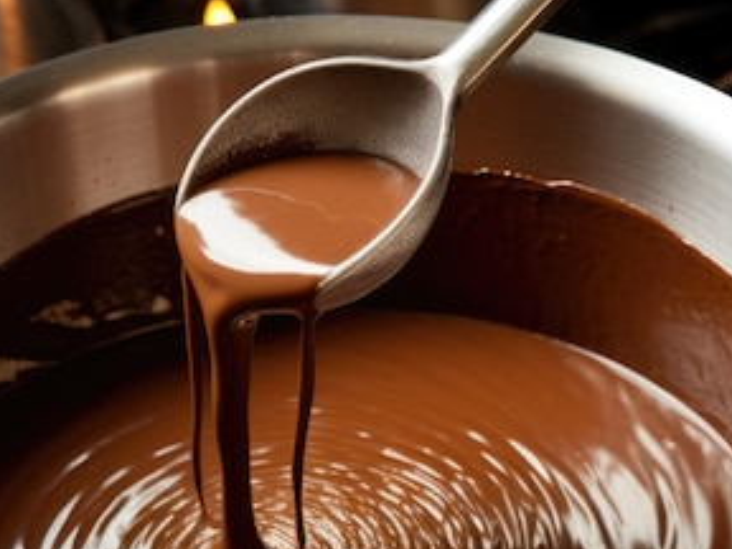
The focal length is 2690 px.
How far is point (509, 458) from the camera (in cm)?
55.1
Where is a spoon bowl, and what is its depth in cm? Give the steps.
Pixel: (346, 125)
Edge pixels: (222, 115), (448, 176)
Size in the image = √((448 - 222)² + (176 - 115)²) = 234 px
Real size ≈ 4.5 cm
Distance from the camera = focal length · real size / size in the image = 2690 · 4.5 / 234 = 51.7 cm
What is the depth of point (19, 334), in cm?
56.3
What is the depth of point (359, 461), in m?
0.552
